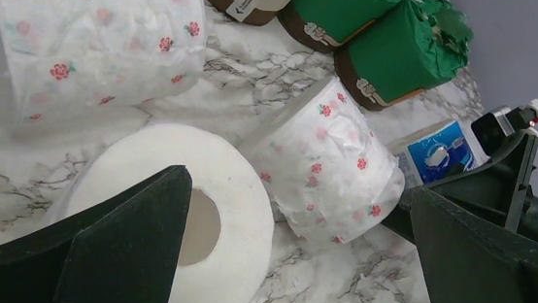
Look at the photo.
<question>The rose-printed roll located at column 102, row 9 sits on which side of the fingers, left or right?</question>
<answer>Left.</answer>
<question>What is the depth gap between the gripper fingertips and the rose-printed roll located at column 102, row 9, along the approach direction only?</question>
<answer>0.110 m.</answer>
